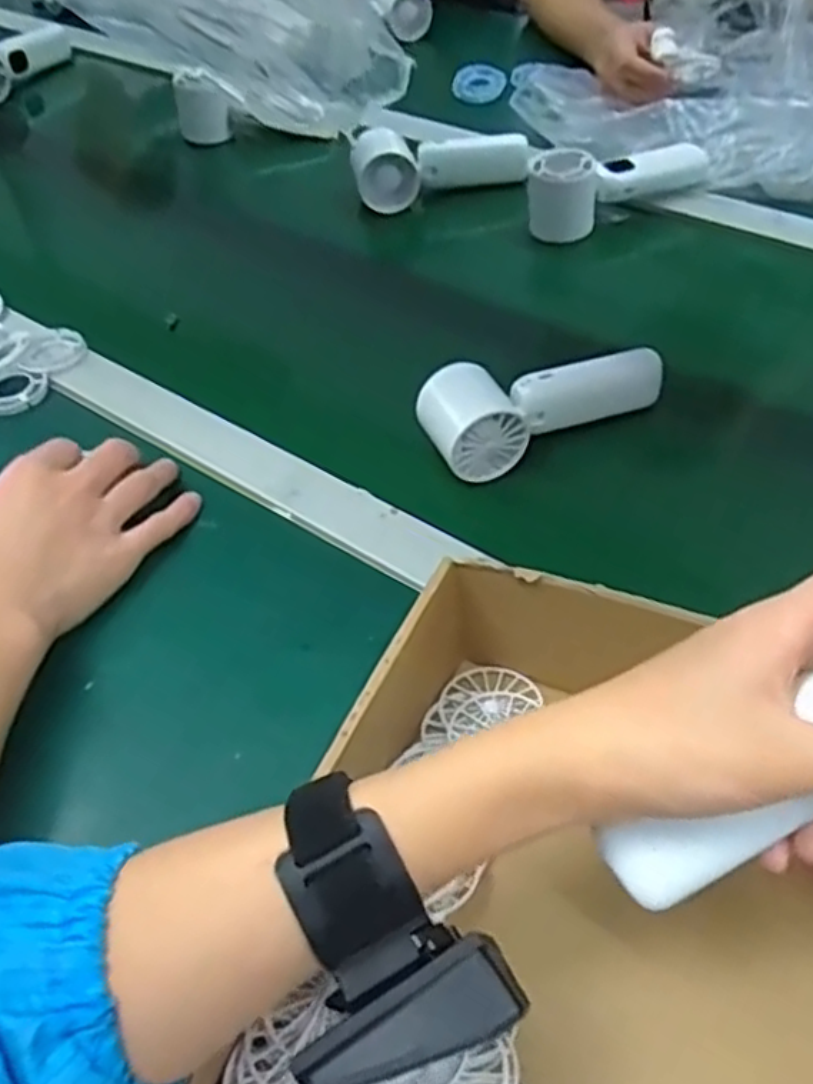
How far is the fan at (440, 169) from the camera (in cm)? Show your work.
Edge pixels: (352, 171), (527, 171)
True size ≈ 16.0 cm
Apparent size = 527 - 352 = 175 px
Focal length ≈ 890 px
Depth = focal length × true size / apparent size = 890 × 16.0 / 175 = 81.4 cm
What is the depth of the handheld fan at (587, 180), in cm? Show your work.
Edge pixels: (526, 185), (706, 177)
True size ≈ 15.2 cm
Apparent size = √((706 - 526)² + (185 - 177)²) = 180 px
Depth = focal length × true size / apparent size = 890 × 15.2 / 180 = 75.2 cm
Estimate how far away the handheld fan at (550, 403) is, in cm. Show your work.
Edge pixels: (415, 414), (660, 394)
True size ≈ 15.9 cm
Apparent size = √((660 - 415)² + (414 - 394)²) = 246 px
Depth = focal length × true size / apparent size = 890 × 15.9 / 246 = 57.5 cm
